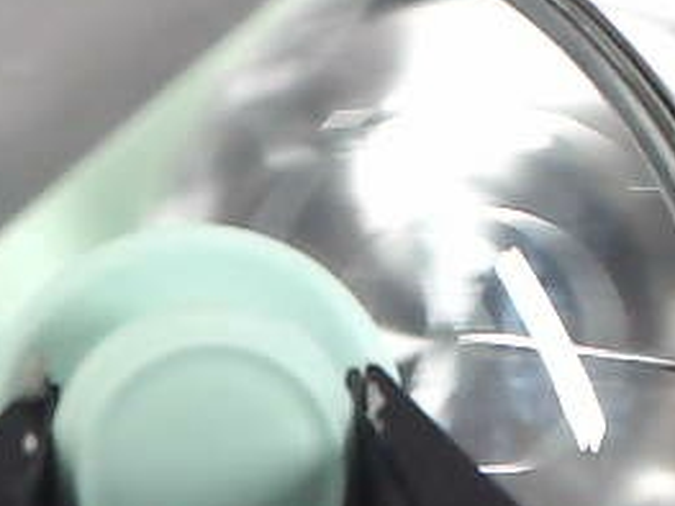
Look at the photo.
Which object has the greater depth, the point at 624,14 or the point at 460,65? The point at 624,14.
quick q: the point at 168,345 under 10 inches from the cam? Yep.
Need the closer of the point at 247,222 and the point at 29,119 to the camera. The point at 247,222.
which one closer to camera, the point at 193,381 or the point at 378,278? The point at 193,381.
how far apart the point at 378,278 and the point at 460,65
(Unit: inches) Around 1.3 inches.
how far between the point at 247,222 and the point at 29,119
(Unit: inches) Around 7.0 inches.
